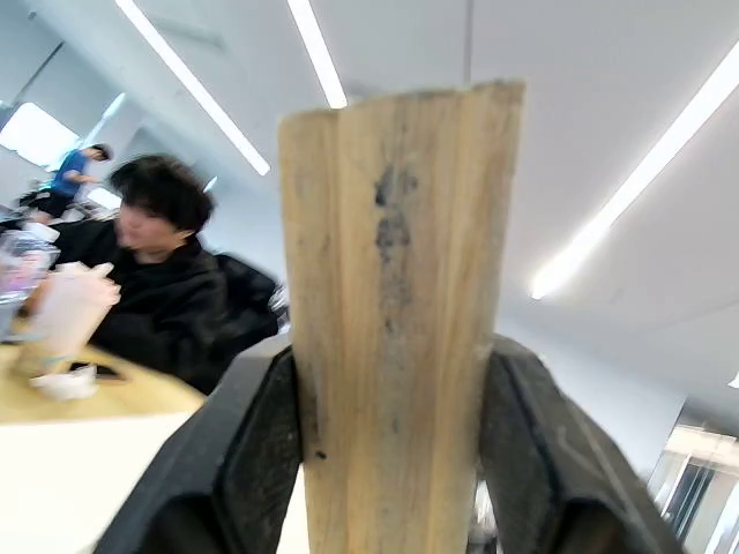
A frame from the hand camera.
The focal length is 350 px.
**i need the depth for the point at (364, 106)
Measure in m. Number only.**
0.064

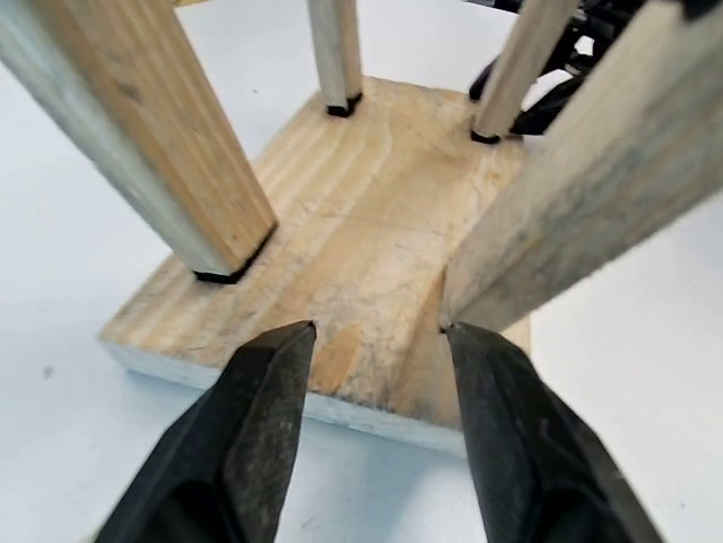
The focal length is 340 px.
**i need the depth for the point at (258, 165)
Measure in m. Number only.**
0.174

